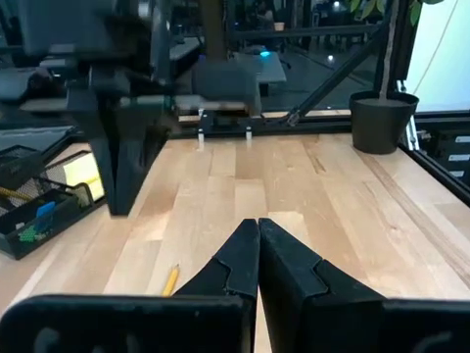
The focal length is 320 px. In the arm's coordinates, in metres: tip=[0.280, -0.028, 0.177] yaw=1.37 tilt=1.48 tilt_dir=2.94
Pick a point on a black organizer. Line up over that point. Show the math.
Black organizer: at (16, 212)
Spot straight below the gripper: below the image
Error right in the image ≈ -0.300 m
Error up in the image ≈ 0.278 m
Image right, in the arm's axes = (cos(yaw), sin(yaw)) = (cos(1.37), sin(1.37)) = (0.199, 0.980)
Image up, in the arm's axes = (-sin(yaw), cos(yaw)) = (-0.980, 0.199)
Move = error right × image right + error up × image up = -0.300 × (0.199, 0.980) + 0.278 × (-0.980, 0.199) = (-0.332, -0.239) m
Target = tip + move = (0.280, -0.028) + (-0.332, -0.239) = (-0.052, -0.267) m
Length of the move = √((-0.332)² + (-0.239)²) = 0.409 m
Already lined up (within 0.02 m)? 0.409 ≥ 0.02, so no
